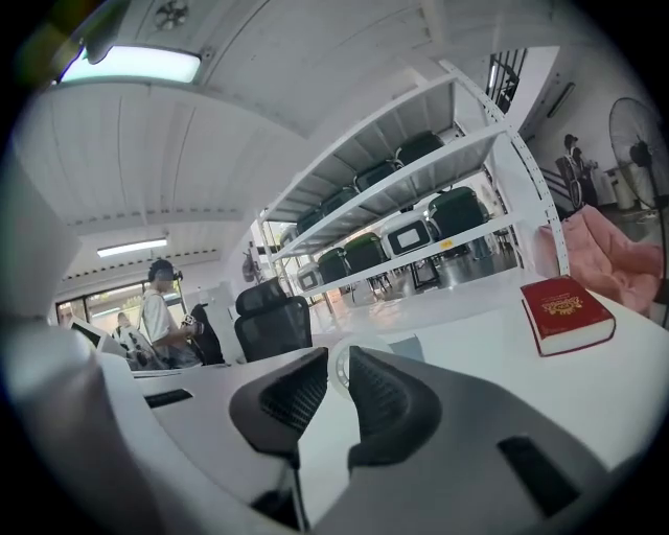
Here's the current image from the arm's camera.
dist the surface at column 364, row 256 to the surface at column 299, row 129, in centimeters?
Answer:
187.9 centimeters.
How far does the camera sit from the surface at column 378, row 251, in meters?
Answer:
1.079 meters.
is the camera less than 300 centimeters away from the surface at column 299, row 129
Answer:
Yes.
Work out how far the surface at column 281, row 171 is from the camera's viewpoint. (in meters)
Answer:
2.192 meters.
